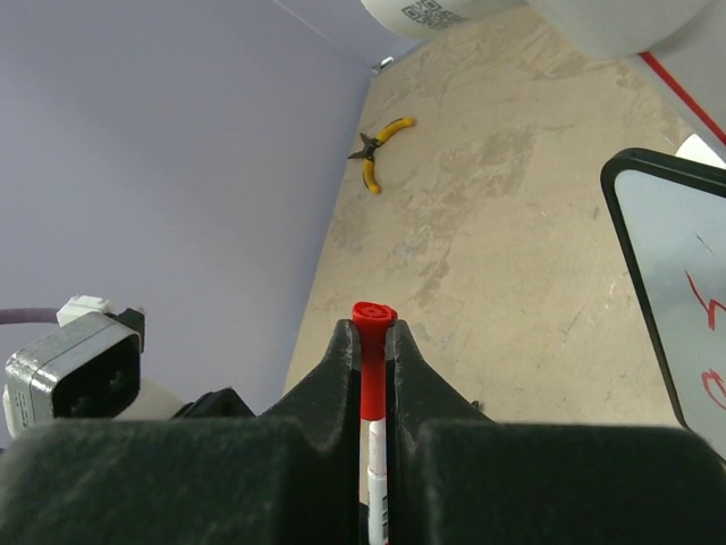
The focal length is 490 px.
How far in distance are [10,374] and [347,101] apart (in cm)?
77.5

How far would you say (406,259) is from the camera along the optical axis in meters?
0.602

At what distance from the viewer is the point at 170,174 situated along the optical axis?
2.309 ft

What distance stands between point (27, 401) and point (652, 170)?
0.735 feet

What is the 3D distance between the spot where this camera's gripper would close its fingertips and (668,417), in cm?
25.8

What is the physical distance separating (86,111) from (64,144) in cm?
5.4

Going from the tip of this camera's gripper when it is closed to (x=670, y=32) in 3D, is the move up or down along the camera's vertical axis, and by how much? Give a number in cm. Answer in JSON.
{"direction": "up", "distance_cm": 7.1}

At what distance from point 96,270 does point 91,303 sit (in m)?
0.474

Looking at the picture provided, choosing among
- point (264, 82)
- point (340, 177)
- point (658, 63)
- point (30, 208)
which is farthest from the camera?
point (340, 177)

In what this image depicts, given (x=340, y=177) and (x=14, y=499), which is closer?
(x=14, y=499)

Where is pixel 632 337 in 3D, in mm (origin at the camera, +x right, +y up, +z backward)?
(192, -46, -342)

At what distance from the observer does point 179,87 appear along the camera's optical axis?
2.363 ft

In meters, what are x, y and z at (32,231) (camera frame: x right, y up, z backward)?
(-0.404, 0.051, -0.612)

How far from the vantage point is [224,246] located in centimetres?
73.4

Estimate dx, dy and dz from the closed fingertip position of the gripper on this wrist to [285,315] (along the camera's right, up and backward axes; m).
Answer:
(-0.124, -0.038, -0.627)

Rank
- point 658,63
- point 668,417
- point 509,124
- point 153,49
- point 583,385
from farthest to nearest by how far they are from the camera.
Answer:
point 153,49
point 509,124
point 583,385
point 668,417
point 658,63

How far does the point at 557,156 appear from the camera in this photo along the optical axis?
0.457 meters

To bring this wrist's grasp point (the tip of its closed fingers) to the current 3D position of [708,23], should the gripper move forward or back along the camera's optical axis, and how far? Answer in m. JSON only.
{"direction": "back", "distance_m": 0.059}

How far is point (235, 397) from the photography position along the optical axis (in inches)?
9.14

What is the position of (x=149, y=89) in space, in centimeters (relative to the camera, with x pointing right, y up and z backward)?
(-29.8, 25.6, -69.8)

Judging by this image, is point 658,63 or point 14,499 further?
point 658,63

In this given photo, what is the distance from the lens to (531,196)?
467 millimetres

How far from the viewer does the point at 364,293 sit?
2.141 feet

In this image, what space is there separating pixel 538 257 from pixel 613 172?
0.282 m

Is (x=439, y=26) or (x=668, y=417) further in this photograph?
(x=668, y=417)

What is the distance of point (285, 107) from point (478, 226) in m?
0.440

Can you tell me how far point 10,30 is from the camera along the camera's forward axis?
61.8cm
